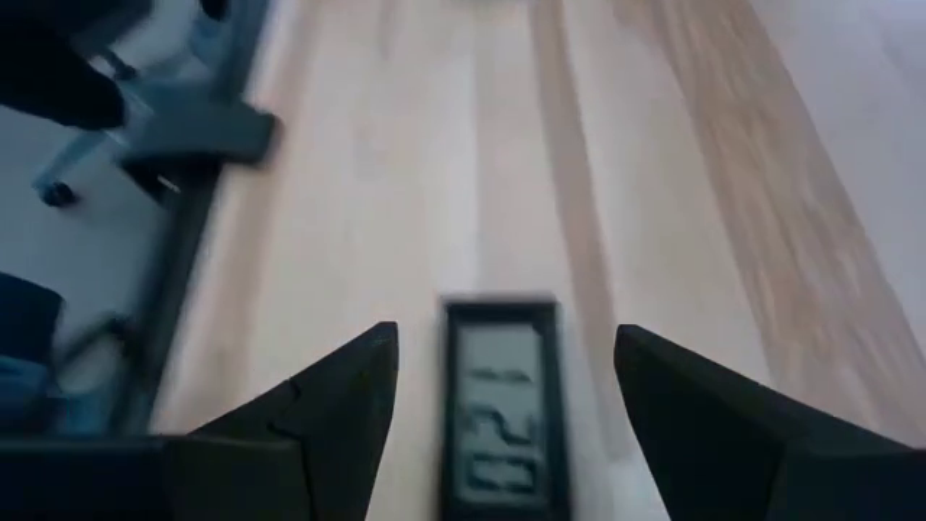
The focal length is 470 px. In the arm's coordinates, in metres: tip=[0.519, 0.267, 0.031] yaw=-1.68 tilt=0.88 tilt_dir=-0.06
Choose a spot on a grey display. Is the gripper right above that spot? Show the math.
Grey display: pixel (498, 420)
Where the gripper would land: (507, 372)
Error right in the image ~ -0.004 m
Error up in the image ~ -0.012 m
Image right, in the arm's axes = (cos(yaw), sin(yaw)) = (cos(-1.68), sin(-1.68)) = (-0.109, -0.994)
Image up, in the arm's axes = (-sin(yaw), cos(yaw)) = (0.994, -0.109)
Move = error right * image right + error up * image up = -0.004 * (-0.109, -0.994) + (-0.012) * (0.994, -0.109) = (-0.011, 0.005) m
New position = tip + move = (0.519, 0.267) + (-0.011, 0.005) = (0.508, 0.272) m
Length of the move = sqrt((-0.011)**2 + 0.005**2) = 0.012 m
Lined up (within 0.02 m)? 0.012 < 0.02, so yes
